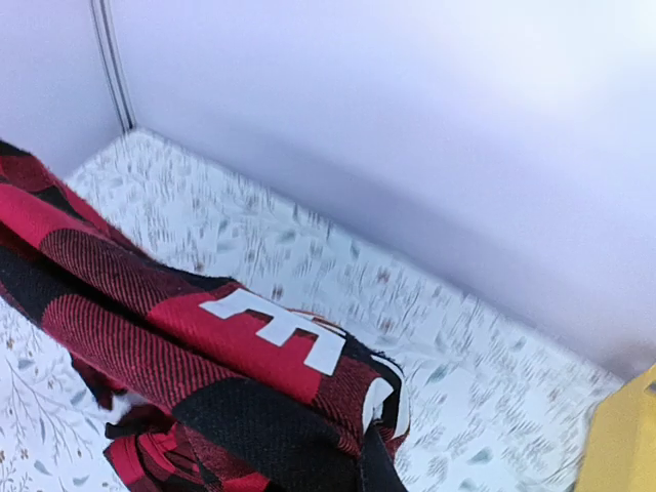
is the fabric seen at (155,359) nearer to camera compared to point (569,395) Yes
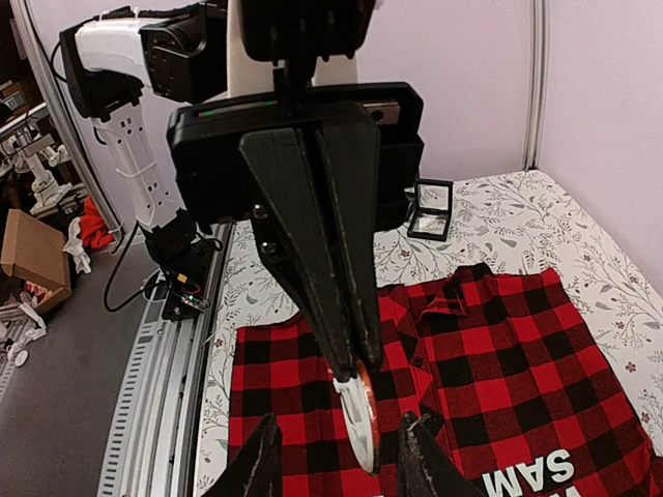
is point (546,386) nearer to camera compared to the brooch seen at (358,414) No
